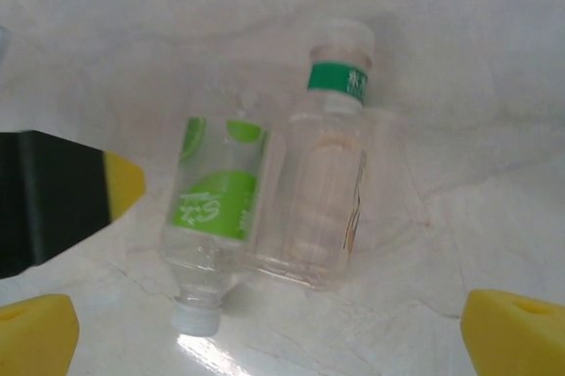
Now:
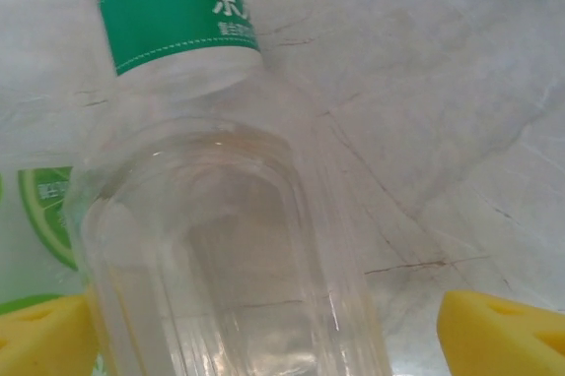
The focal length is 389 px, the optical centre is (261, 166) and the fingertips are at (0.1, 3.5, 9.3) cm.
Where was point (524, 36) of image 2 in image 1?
[503, 136]
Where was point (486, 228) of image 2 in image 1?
[455, 216]
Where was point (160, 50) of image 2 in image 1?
[329, 90]
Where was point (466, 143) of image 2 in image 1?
[460, 174]
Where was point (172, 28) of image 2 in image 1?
[335, 84]
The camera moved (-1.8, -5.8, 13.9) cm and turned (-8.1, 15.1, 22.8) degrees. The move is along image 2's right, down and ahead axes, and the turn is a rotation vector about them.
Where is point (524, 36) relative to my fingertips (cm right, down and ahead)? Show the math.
Match in image 1: (503, 136)
Lens distortion: small
With the camera's turn undone = (503, 136) rotated by (8.1, -15.1, -22.8) degrees = (349, 21)
Shift in x = 349 - 524 = -175 px
Pixels from centre = 349 - 261 = 88 px
Depth = (focal length * move right - pixels from centre * move ahead) / shift = (389 * (-1.8) - 88 * 13.9) / (-175) = (-700.2 - 1223.2) / (-175) = -1923.4 / (-175) = 11.0 cm
Right of the camera = (x - centre x) * depth / focal length = (524 - 261) * 11.0 / 389 = 7.4 cm
Down from the camera = (y - centre y) * depth / focal length = (36 - 166) * 11.0 / 389 = -3.7 cm
From the fingertips = (right, down, depth) - fingertips = (7.4, -3.7, 11.0) - (0.1, 3.5, 9.3) = (7.3, -7.2, 1.7) cm
Between the fingers? no
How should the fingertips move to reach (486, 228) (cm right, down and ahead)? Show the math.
Match in image 1: (455, 216)
Lens distortion: small
With the camera's turn undone = (455, 216) rotated by (8.1, -15.1, -22.8) degrees = (336, 107)
Shift in x = 336 - 486 = -150 px
Pixels from centre = 336 - 261 = 75 px
Depth = (focal length * move right - pixels from centre * move ahead) / shift = (389 * (-1.8) - 75 * 13.9) / (-150) = (-700.2 - 1042.5) / (-150) = -1742.7 / (-150) = 11.6 cm
Right of the camera = (x - centre x) * depth / focal length = (486 - 261) * 11.6 / 389 = 6.7 cm
Down from the camera = (y - centre y) * depth / focal length = (228 - 166) * 11.6 / 389 = 1.8 cm
From the fingertips = (right, down, depth) - fingertips = (6.7, 1.8, 11.6) - (0.1, 3.5, 9.3) = (6.6, -1.7, 2.3) cm
Between the fingers? no
